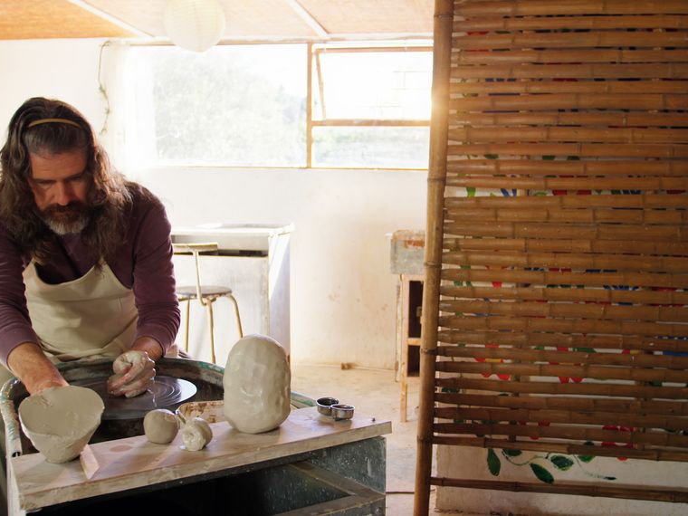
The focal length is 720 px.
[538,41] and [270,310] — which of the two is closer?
[538,41]

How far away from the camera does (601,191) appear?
7.91 feet

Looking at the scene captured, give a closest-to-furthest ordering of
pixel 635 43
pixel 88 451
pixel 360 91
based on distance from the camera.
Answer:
pixel 88 451
pixel 635 43
pixel 360 91

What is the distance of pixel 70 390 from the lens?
1447 mm

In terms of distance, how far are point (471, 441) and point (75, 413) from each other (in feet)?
4.99

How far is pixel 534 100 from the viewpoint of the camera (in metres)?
2.34

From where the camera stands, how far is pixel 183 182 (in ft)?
18.0

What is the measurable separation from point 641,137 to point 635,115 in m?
0.07

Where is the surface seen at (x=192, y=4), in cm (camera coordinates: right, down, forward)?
(-76, -127, 368)

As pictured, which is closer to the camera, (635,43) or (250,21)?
(635,43)

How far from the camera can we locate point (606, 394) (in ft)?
7.90

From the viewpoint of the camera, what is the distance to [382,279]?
5.20 meters

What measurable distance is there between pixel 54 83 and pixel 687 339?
15.9 ft

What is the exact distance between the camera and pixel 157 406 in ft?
5.85

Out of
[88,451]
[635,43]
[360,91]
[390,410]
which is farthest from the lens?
[360,91]

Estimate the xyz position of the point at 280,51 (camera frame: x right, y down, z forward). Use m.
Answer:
(-0.46, -1.50, 5.28)

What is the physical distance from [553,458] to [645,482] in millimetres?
331

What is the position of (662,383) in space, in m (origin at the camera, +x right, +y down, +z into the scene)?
(1.12, 0.44, 2.49)

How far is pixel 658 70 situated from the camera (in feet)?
7.46

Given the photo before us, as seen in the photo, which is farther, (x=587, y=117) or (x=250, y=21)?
(x=250, y=21)

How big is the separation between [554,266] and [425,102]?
2912 millimetres

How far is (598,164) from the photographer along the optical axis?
7.67 feet

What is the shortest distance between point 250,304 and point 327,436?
124 inches
